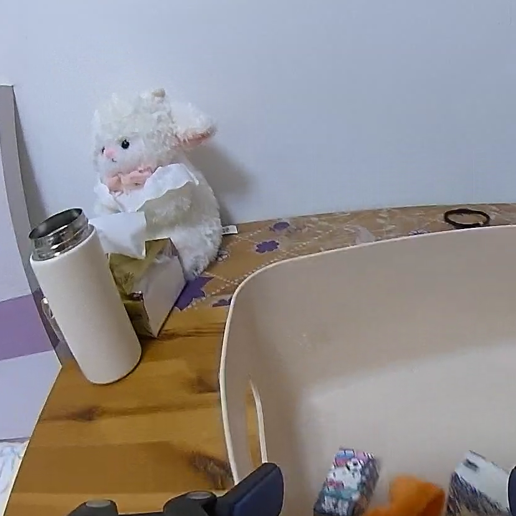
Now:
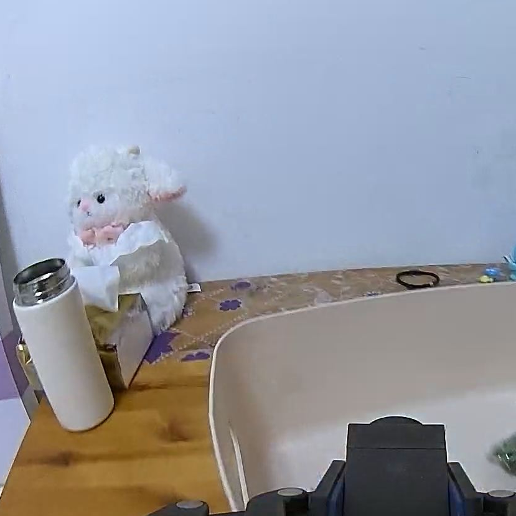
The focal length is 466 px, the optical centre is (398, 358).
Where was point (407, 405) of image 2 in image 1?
[452, 354]
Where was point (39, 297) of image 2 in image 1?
[56, 250]
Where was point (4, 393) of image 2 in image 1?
[39, 345]
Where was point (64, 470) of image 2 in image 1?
[88, 426]
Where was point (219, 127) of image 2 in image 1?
[250, 64]
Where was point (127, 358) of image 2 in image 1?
[156, 306]
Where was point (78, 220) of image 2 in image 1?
[104, 167]
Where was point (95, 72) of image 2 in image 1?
[115, 19]
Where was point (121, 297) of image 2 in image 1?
[149, 244]
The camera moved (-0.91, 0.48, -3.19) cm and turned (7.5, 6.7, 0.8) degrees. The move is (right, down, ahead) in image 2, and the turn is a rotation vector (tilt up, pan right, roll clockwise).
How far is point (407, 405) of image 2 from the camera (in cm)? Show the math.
Match in image 1: (452, 354)
Lens distortion: small
Corrected for the turn = (452, 354) rotated by (-7.5, -6.7, -0.8) degrees = (398, 415)
Shift in y = 415 - 405 = 10 px
Pixels from centre = 415 - 358 = 57 px
Depth = (focal length * move down - pixels from centre * move ahead) / shift = (466 * 0.48 - 57 * (-3.19)) / 10 = (223.68 - (-181.83)) / 10 = 405.51 / 10 = 40.6 cm
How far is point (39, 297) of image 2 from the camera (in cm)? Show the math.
Match in image 1: (56, 250)
Lens distortion: too large to triangulate
Depth: about 28.0 cm
